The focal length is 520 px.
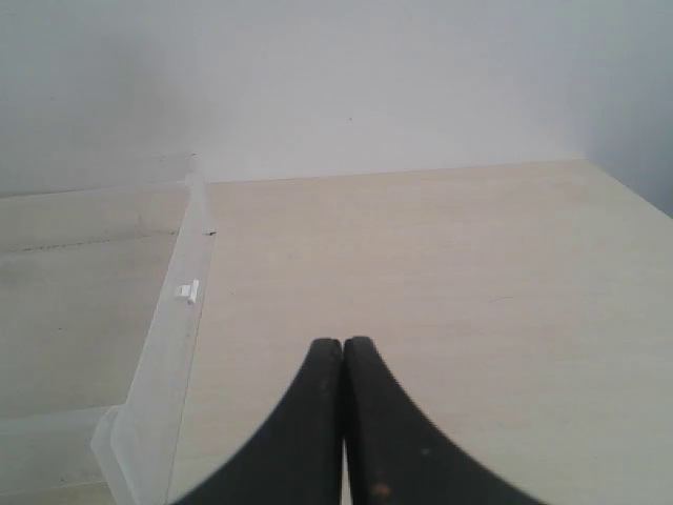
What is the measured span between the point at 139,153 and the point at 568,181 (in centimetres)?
55.5

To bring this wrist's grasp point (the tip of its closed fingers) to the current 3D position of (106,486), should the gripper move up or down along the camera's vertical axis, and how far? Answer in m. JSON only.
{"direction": "down", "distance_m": 0.116}

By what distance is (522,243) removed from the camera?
53.9 centimetres

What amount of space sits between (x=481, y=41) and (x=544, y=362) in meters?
0.412

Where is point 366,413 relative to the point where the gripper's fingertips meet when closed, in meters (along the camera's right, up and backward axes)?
(0.004, 0.004, 0.036)

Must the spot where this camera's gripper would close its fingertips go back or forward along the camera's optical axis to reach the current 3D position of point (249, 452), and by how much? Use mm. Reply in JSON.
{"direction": "back", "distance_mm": 47}

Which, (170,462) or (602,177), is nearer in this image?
(170,462)

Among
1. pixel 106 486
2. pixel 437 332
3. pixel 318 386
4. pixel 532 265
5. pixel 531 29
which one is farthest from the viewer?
pixel 531 29

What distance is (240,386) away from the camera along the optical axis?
0.378 metres

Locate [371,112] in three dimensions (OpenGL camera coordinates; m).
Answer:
(0.048, 0.154, -0.672)

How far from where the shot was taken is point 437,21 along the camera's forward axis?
0.619 m

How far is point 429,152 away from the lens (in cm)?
71.0

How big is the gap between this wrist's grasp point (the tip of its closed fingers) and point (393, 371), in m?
0.277

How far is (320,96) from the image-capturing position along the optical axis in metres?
0.655

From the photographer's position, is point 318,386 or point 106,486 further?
point 106,486

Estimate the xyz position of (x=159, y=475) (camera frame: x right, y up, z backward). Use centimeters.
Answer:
(-10.3, -14.3, -30.7)

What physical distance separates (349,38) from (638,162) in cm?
45.5

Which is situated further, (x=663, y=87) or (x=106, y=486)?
(x=663, y=87)

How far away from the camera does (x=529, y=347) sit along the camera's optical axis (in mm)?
402

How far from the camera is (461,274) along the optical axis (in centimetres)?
49.2

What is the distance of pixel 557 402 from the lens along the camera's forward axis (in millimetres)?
356

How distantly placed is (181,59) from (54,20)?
0.139m

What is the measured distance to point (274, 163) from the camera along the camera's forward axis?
699 mm

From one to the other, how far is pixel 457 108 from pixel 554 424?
0.444 m

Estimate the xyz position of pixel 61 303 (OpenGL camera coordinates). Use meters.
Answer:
(-0.247, -0.065, -0.473)

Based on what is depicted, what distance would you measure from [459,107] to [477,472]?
2.159 feet

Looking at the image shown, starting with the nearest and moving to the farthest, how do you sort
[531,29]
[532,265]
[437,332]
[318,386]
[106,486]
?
1. [318,386]
2. [106,486]
3. [437,332]
4. [532,265]
5. [531,29]
